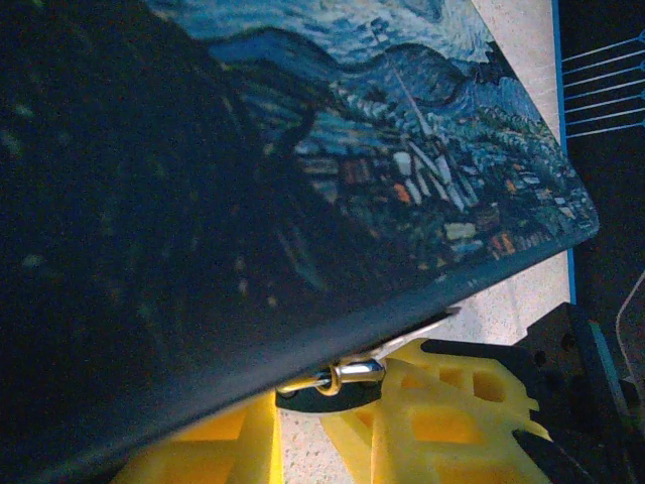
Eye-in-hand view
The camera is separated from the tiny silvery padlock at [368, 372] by 8.3 cm.
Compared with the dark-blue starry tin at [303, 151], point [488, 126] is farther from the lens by 3.2 cm.
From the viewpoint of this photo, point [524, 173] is 9.0 cm away.
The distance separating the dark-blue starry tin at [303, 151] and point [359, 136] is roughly 1.2 cm.
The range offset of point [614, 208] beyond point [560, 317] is 40.0 cm.
